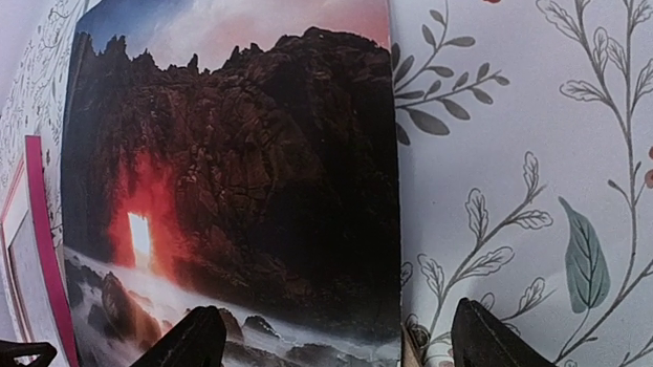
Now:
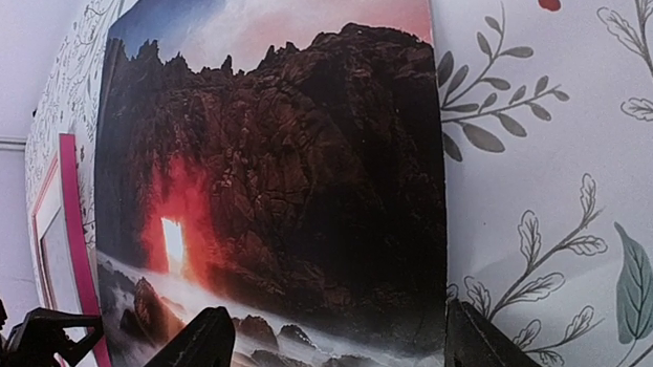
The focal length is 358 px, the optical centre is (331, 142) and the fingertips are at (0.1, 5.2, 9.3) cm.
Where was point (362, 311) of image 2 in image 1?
[322, 301]
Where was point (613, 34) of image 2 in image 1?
[551, 22]
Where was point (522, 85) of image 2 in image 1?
[465, 72]
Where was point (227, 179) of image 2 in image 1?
[192, 175]
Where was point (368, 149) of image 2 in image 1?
[327, 148]
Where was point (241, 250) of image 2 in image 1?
[206, 243]
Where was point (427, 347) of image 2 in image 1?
[384, 335]
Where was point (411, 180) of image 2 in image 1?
[367, 178]
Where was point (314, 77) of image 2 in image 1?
[277, 78]
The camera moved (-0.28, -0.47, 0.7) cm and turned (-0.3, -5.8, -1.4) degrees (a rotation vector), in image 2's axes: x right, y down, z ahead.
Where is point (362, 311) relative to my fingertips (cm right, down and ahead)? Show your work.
Match in image 1: (322, 301)
Lens distortion: too large to triangulate
Depth by eye ≈ 11.1 cm
Right of the camera ≈ 1.0 cm
Down from the camera ≈ 5.7 cm
Offset = (right, down, depth) − fingertips = (1.0, 5.7, 11.1) − (0.1, 5.2, 9.3) = (0.9, 0.5, 1.8) cm
Between the fingers? maybe
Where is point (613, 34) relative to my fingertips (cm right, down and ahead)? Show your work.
Match in image 1: (551, 22)
Lens distortion: too large to triangulate
Depth by eye ≈ 7.4 cm
Right of the camera ≈ 7.8 cm
Down from the camera ≈ -3.0 cm
Offset = (right, down, depth) − fingertips = (7.8, -3.0, 7.4) − (0.1, 5.2, 9.3) = (7.7, -8.2, -1.9) cm
Between the fingers? no
